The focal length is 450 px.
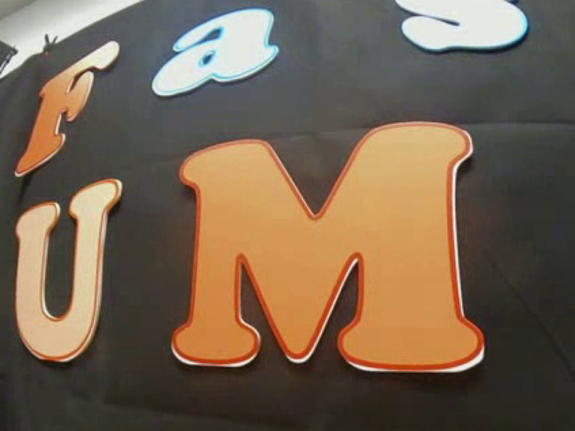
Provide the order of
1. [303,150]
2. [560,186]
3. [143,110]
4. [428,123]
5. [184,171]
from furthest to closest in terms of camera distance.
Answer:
[143,110] > [184,171] > [303,150] > [428,123] > [560,186]

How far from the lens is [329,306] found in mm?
420

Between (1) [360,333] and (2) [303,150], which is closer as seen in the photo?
(1) [360,333]

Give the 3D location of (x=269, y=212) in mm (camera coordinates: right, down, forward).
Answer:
(-19, -4, 483)

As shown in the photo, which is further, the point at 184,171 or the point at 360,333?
the point at 184,171

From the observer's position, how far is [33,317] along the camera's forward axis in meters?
0.607

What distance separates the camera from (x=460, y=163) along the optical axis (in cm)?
42.9

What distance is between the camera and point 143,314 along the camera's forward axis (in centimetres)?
50.6

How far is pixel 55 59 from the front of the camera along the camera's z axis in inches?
36.84

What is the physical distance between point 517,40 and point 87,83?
2.468ft

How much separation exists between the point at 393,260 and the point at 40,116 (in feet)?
2.752

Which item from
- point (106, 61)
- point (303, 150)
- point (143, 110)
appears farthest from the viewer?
point (106, 61)

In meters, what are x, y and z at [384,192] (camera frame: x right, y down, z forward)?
(0.098, -0.030, 0.445)

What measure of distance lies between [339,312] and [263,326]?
8.5cm

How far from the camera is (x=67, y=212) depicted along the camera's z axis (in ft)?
2.126

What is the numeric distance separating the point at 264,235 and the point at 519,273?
268 millimetres

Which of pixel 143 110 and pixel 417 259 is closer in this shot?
pixel 417 259

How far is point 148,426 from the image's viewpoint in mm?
452

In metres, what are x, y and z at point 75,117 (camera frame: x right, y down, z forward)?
(-0.401, -0.240, 0.752)

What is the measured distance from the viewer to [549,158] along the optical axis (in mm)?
399

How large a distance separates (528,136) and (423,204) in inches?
6.03

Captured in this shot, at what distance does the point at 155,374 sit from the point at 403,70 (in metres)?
0.520

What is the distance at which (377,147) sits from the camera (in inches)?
18.53
